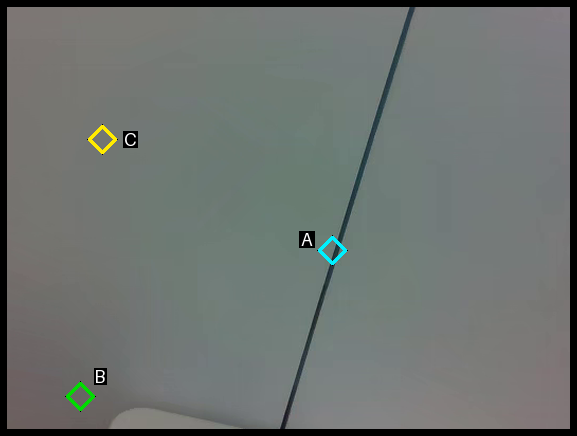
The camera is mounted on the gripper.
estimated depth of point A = 503 millimetres
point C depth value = 465 millimetres
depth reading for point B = 547 millimetres
